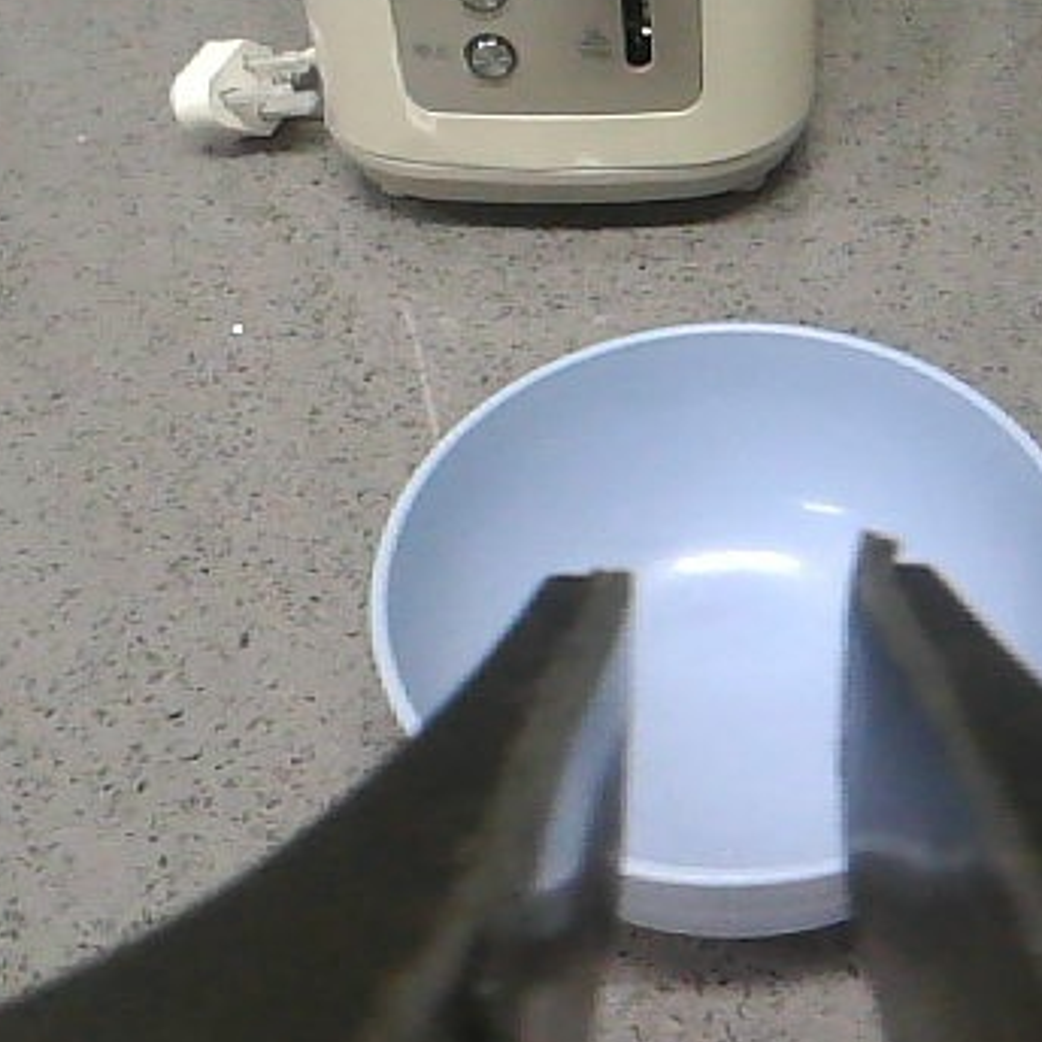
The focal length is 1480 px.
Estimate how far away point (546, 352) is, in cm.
40.8
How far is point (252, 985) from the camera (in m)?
0.064
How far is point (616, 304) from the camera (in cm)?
42.4
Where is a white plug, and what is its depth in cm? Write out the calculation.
Location: (237, 86)
Edges: (174, 87), (298, 87)
Size in pixels = 298 - 174 = 124 px
Real size: about 3.7 cm
Depth = focal length * real size / size in pixels = 1480 * 3.7 / 124 = 44.2 cm
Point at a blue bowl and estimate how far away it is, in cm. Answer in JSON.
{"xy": [710, 461], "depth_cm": 33.8}
